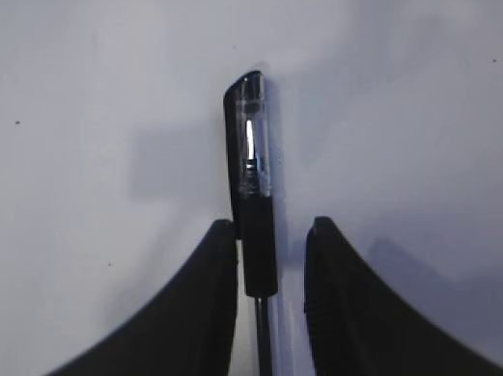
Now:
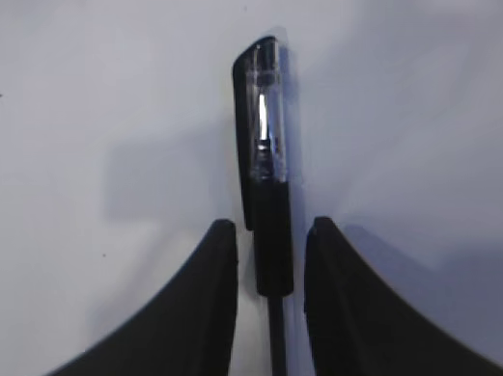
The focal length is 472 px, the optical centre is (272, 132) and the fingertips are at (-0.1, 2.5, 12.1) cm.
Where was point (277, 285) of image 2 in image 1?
[263, 287]
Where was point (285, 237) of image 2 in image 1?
[270, 245]
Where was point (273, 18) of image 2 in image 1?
[259, 53]
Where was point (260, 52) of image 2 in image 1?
[247, 84]
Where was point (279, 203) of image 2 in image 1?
[264, 215]
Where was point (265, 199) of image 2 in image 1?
[252, 211]
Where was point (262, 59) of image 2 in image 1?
[249, 90]
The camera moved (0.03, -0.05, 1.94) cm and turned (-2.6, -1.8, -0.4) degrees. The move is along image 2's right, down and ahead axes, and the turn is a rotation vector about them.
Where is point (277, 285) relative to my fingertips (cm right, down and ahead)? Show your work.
In image 1: (263, 287)
Lens distortion: small
With the camera's turn undone = (263, 287) rotated by (2.6, 1.8, 0.4) degrees = (277, 264)
Shift in y = 264 - 285 = -21 px
Pixels from centre = 264 - 132 = 132 px
Depth = (focal length × move down - pixels from centre × move ahead) / shift = (472 × (-0.05) - 132 × 1.94) / (-21) = (-23.6 - 256.08) / (-21) = -279.68 / (-21) = 13.3 cm
Right of the camera = (x - centre x) × depth / focal length = (277 - 272) × 13.3 / 472 = 0.1 cm
Down from the camera = (y - centre y) × depth / focal length = (285 - 132) × 13.3 / 472 = 4.3 cm
From the fingertips = (right, down, depth) - fingertips = (0.1, 4.3, 13.3) - (-0.1, 2.5, 12.1) = (0.2, 1.8, 1.2) cm
Between the fingers? no
